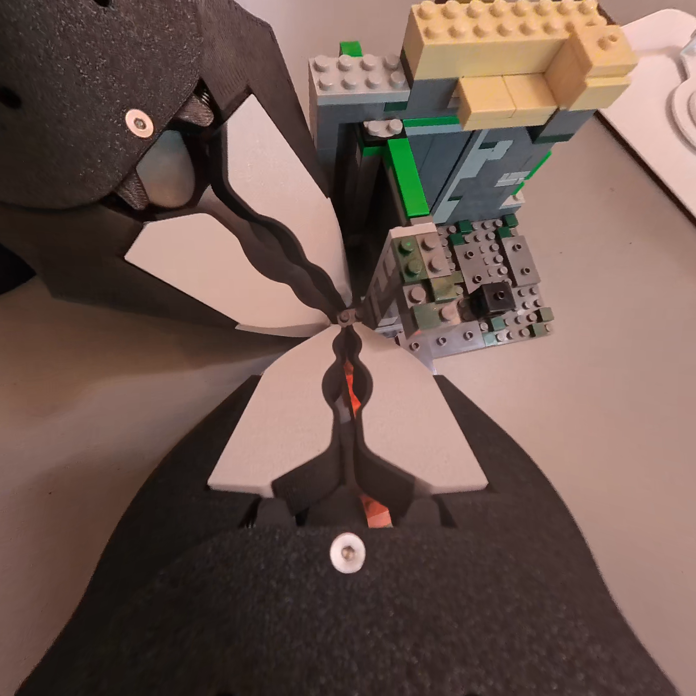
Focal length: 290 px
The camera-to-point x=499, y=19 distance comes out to 9.3 cm.
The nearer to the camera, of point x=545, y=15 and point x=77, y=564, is point x=545, y=15.
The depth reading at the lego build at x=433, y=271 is 9.5 cm.
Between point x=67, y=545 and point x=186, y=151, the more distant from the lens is point x=67, y=545.
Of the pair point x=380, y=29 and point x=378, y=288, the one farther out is point x=380, y=29.
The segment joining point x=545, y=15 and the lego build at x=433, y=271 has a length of 9.1 cm.
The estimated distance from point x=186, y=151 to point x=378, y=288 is 8.4 cm.
